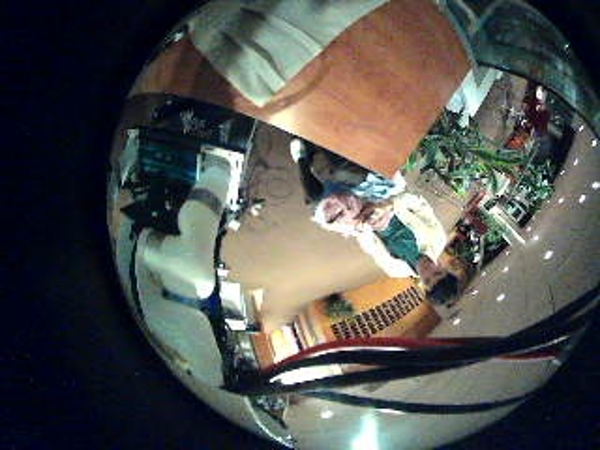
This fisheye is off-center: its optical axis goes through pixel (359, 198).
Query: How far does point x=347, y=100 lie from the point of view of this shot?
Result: 11.4 in
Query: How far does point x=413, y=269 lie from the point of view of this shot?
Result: 30.7 in
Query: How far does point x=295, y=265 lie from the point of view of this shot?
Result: 77.8 in
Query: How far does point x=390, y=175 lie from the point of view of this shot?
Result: 20.1 in
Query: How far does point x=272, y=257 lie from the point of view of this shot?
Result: 64.8 in
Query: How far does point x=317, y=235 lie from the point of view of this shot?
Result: 68.9 in
